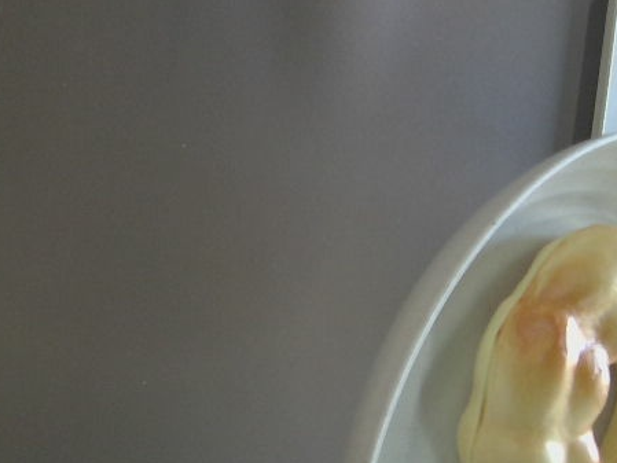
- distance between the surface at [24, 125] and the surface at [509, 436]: 24.3 centimeters
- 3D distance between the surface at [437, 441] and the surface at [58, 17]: 25.2 centimeters
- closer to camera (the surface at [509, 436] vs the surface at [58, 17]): the surface at [509, 436]
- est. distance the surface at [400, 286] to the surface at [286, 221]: 8.1 centimeters
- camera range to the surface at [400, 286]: 37.8 centimeters
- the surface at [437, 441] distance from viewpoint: 17.1 centimeters
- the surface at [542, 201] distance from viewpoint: 18.1 centimeters
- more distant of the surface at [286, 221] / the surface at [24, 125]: the surface at [286, 221]
